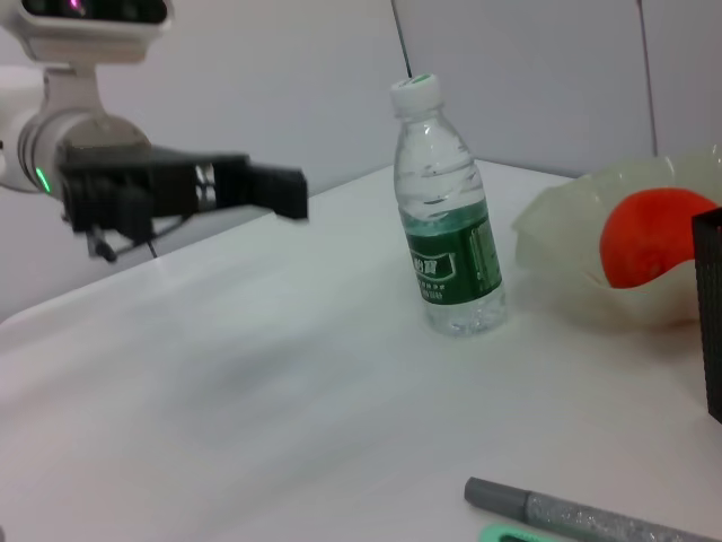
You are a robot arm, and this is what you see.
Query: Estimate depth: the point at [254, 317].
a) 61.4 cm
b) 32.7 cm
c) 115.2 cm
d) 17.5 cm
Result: a) 61.4 cm
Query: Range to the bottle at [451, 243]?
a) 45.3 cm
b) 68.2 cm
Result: a) 45.3 cm
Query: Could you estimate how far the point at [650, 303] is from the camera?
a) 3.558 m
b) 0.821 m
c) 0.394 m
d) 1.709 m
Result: c) 0.394 m
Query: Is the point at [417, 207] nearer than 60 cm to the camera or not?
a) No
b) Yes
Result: b) Yes
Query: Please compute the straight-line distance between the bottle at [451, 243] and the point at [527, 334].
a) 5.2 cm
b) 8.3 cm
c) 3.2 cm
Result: b) 8.3 cm
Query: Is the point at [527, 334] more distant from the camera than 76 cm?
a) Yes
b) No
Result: b) No
